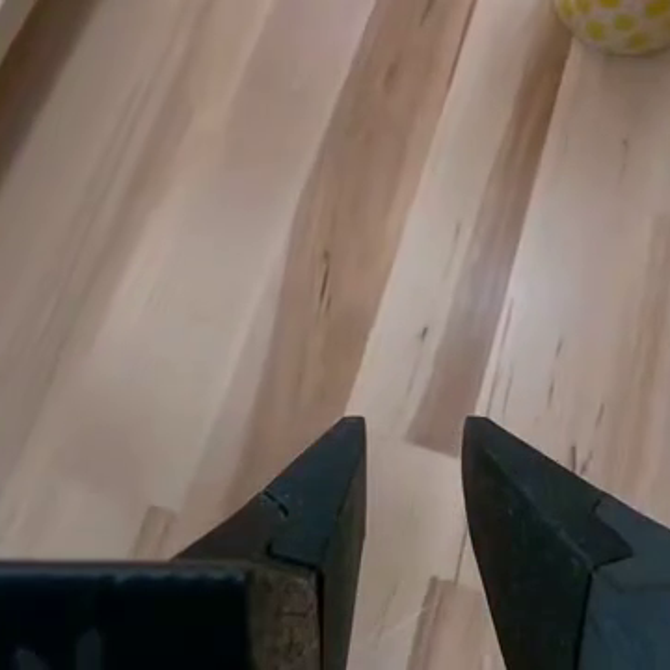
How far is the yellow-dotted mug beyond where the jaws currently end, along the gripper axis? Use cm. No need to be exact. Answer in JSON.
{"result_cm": 16}

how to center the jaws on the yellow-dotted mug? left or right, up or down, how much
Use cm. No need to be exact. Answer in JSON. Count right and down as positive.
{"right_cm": 9, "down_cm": -9}

